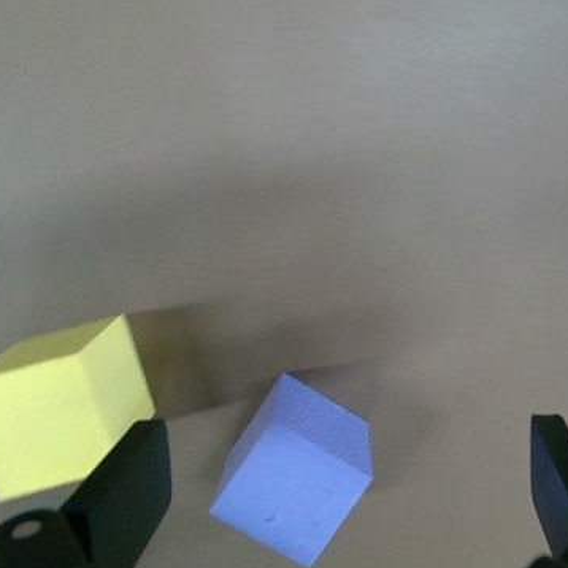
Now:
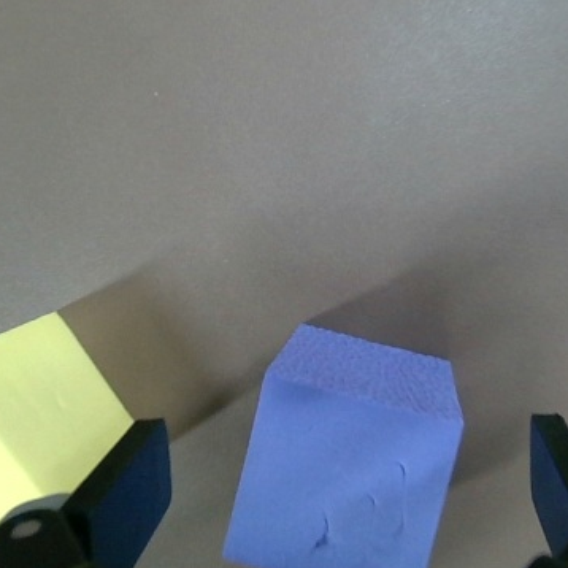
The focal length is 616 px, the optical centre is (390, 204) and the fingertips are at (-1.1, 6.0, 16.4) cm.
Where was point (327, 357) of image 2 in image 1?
[296, 408]
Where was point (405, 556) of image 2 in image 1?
[314, 539]
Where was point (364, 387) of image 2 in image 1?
[317, 438]
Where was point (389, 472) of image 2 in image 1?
[321, 491]
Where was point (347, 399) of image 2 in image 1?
[310, 446]
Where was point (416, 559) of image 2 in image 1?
[320, 543]
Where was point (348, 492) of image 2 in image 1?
[294, 496]
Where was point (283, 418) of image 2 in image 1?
[261, 442]
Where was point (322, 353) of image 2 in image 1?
[294, 403]
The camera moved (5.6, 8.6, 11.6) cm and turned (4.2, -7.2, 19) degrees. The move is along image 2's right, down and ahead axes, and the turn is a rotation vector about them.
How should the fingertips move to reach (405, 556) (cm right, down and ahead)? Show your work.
Match in image 1: (314, 539)
Lens distortion: small
Corrected for the turn = (314, 539) rotated by (-4.2, 7.2, -19) degrees = (515, 595)
Shift in x = 515 - 405 = 110 px
Pixels from centre = 515 - 390 = 125 px
Depth = (focal length * move right - pixels from centre * move ahead) / shift = (616 * 5.6 - 125 * 11.6) / 110 = (3449.6 - 1450) / 110 = 1999.6 / 110 = 18.2 cm
Right of the camera = (x - centre x) * depth / focal length = (405 - 390) * 18.2 / 616 = 0.4 cm
Down from the camera = (y - centre y) * depth / focal length = (556 - 204) * 18.2 / 616 = 10.4 cm
Offset = (right, down, depth) - fingertips = (0.4, 10.4, 18.2) - (-1.1, 6.0, 16.4) = (1.5, 4.4, 1.8) cm
Between the fingers? no
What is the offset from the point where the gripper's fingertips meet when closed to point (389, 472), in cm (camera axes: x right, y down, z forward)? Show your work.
Match in image 1: (321, 491)
Lens distortion: small
Corrected for the turn = (321, 491) rotated by (-4.2, 7.2, -19) degrees = (505, 543)
Shift in x = 505 - 389 = 116 px
Pixels from centre = 505 - 390 = 115 px
Depth = (focal length * move right - pixels from centre * move ahead) / shift = (616 * 5.6 - 115 * 11.6) / 116 = (3449.6 - 1334) / 116 = 2115.6 / 116 = 18.2 cm
Right of the camera = (x - centre x) * depth / focal length = (389 - 390) * 18.2 / 616 = 0.0 cm
Down from the camera = (y - centre y) * depth / focal length = (472 - 204) * 18.2 / 616 = 7.9 cm
Offset = (right, down, depth) - fingertips = (0.0, 7.9, 18.2) - (-1.1, 6.0, 16.4) = (1.1, 1.9, 1.8) cm
Between the fingers? no
